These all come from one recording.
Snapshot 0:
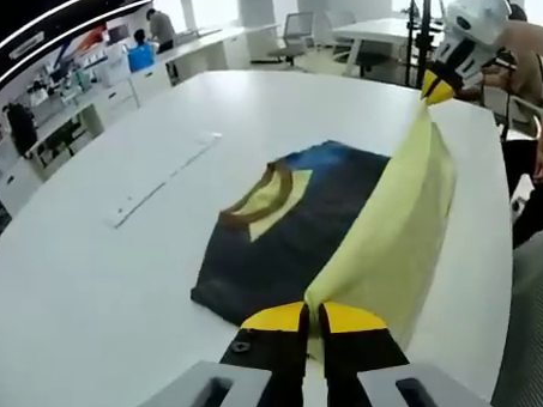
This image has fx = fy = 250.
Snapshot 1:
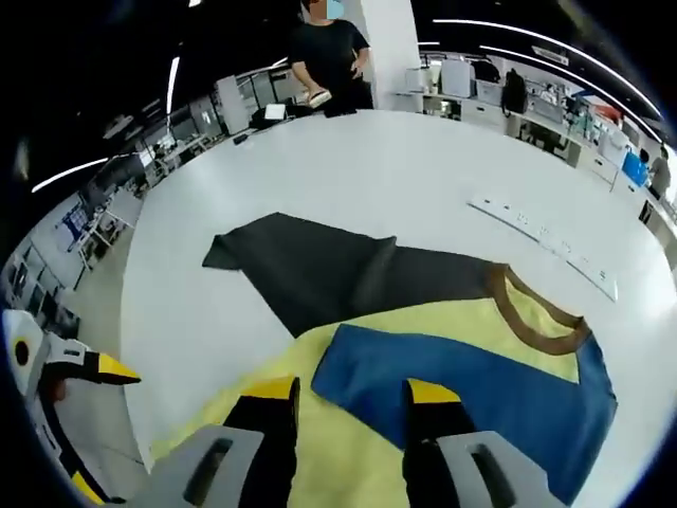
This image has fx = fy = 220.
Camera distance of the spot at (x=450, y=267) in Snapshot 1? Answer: approximately 0.7 feet
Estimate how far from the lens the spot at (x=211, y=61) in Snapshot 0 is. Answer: approximately 9.2 feet
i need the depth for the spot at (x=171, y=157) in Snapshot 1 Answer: approximately 10.2 feet
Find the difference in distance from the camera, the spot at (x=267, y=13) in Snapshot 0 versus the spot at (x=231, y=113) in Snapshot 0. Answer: approximately 8.6 feet
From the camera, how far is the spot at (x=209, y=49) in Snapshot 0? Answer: approximately 8.8 feet
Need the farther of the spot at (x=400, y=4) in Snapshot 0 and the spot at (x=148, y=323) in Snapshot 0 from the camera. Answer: the spot at (x=400, y=4) in Snapshot 0
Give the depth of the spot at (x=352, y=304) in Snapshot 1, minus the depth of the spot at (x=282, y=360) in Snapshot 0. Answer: 0.5 feet
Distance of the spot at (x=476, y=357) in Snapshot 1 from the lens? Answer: approximately 0.5 feet
